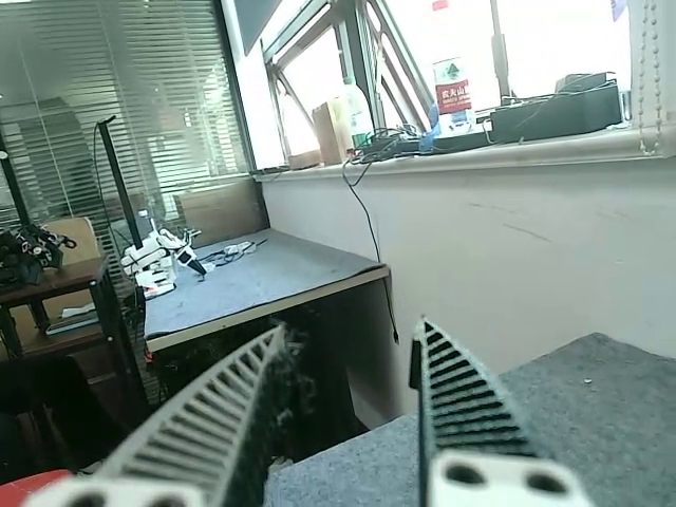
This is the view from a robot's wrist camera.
the point at column 52, row 196 vs the point at column 582, row 377, which is further away
Answer:
The point at column 52, row 196.
If you measured straight from the point at column 52, row 196 to the point at column 302, row 156 with a ruler, what would you get? [feet]
Answer:
3.5 ft.
Depth to the point at column 343, row 327, please. [feet]
Answer:
5.1 ft.
I want to know how far the point at column 276, row 100 is from the camera. [feet]
Answer:
6.5 ft.
Work out whether the point at column 424, row 277 or the point at column 302, row 156 is the more distant one.
Answer:
The point at column 302, row 156.
Roughly how far is the point at column 343, row 327 from the point at column 276, row 100 in the actual scene? [feet]
Answer:
3.3 ft.
I'm wondering how far the point at column 424, row 277 is from the point at column 582, row 377. [feet]
Answer:
1.6 ft.
